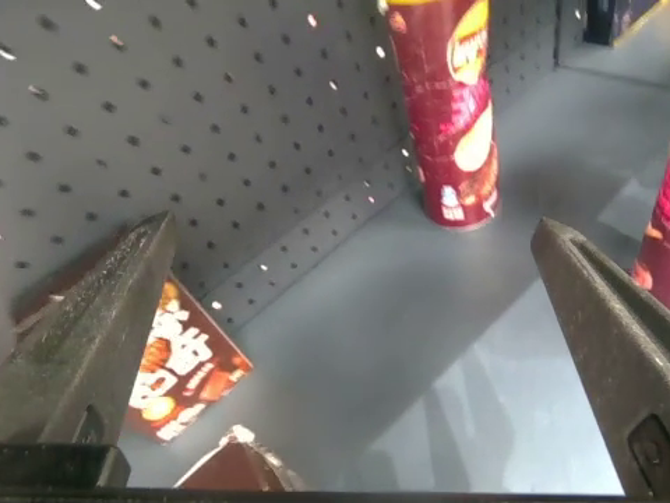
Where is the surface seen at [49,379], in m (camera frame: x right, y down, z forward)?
(-0.048, 0.022, 0.073)

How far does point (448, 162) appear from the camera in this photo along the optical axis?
36.6cm

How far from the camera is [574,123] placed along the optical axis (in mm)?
473

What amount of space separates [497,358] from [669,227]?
0.420ft

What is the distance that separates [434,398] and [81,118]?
28.3 cm

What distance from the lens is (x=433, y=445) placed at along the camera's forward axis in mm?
282

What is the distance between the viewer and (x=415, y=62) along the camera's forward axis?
1.027 ft

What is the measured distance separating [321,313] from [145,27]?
0.787 feet

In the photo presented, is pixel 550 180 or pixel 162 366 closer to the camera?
pixel 162 366

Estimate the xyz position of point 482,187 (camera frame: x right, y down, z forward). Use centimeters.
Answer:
(12.3, -5.3, 38.5)

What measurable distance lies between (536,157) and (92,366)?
45.9 centimetres

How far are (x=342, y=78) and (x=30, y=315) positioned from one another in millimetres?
284

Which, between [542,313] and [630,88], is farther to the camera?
[630,88]

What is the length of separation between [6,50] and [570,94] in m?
0.521

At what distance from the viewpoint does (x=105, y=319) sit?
8.6 centimetres

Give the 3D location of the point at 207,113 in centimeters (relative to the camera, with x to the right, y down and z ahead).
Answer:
(-8.8, -9.4, 30.7)

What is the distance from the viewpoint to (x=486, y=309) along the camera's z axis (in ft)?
1.132

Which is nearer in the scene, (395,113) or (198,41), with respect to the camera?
(198,41)

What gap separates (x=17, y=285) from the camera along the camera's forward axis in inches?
10.88

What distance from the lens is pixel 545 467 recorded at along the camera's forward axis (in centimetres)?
25.8

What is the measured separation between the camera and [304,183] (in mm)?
382
